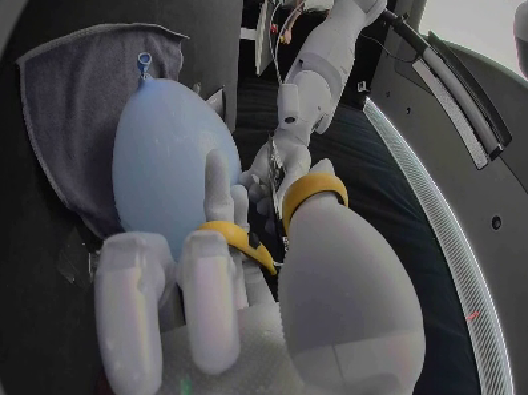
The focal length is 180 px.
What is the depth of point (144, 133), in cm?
12.6
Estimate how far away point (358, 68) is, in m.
2.322
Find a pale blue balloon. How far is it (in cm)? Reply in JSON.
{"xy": [166, 133], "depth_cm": 13.6}
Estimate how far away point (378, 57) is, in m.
2.144
